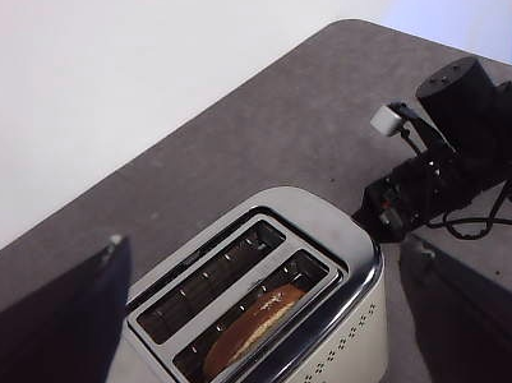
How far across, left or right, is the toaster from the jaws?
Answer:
right: 3 cm
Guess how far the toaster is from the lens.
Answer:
44 cm
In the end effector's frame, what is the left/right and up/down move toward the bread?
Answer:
right: 0 cm and down: 21 cm
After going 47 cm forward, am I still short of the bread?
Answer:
no
